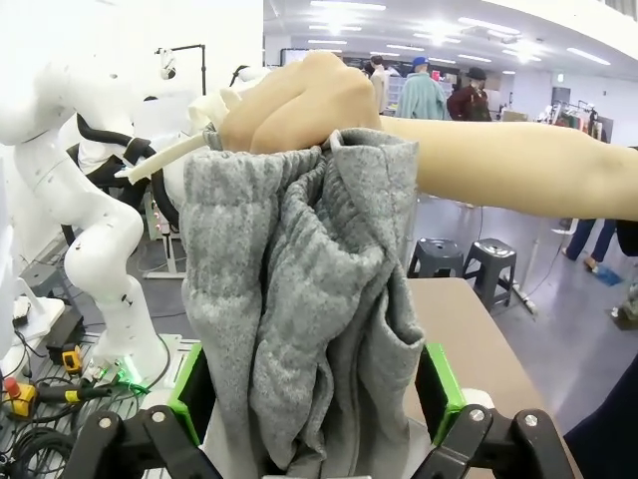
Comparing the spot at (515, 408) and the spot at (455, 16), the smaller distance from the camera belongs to the spot at (515, 408).
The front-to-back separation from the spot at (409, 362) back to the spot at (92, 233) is forty-nine centimetres.
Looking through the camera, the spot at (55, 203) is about fifty-seven centimetres away.
